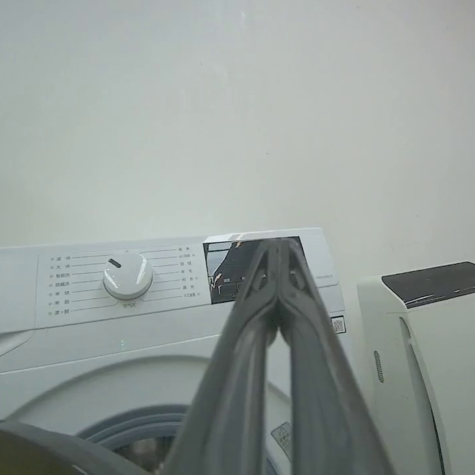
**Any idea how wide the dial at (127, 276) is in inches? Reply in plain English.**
The width across the dial at (127, 276) works out to 2.3 in.

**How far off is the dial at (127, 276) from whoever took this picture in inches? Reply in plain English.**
The camera depth at the dial at (127, 276) is 15.9 in.

